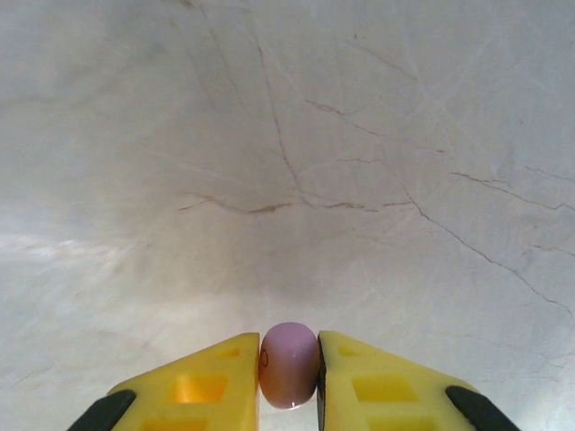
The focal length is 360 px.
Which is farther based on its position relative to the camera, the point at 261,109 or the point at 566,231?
the point at 566,231

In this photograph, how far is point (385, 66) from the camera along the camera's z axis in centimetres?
9.5

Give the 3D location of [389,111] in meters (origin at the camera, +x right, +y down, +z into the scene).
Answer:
(0.029, -0.029, 0.100)

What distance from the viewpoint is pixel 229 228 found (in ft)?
0.331

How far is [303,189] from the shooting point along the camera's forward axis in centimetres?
10.2

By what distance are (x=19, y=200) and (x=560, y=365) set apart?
221 millimetres

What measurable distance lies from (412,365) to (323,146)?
0.058 metres

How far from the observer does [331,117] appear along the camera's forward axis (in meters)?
0.096

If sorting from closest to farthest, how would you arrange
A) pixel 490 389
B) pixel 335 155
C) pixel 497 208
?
1. pixel 335 155
2. pixel 497 208
3. pixel 490 389

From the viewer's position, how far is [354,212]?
0.357ft

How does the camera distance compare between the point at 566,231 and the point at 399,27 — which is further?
the point at 566,231

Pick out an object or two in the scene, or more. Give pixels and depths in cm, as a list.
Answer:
- earbud (287,365): 8.0 cm

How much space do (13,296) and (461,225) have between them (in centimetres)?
13.6

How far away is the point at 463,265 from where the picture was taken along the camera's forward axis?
5.04 inches

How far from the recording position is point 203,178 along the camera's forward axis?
94mm

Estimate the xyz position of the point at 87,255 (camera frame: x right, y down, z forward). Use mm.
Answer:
(-53, 11, 94)

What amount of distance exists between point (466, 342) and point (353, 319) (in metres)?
0.055

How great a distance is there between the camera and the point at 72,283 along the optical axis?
0.095 meters
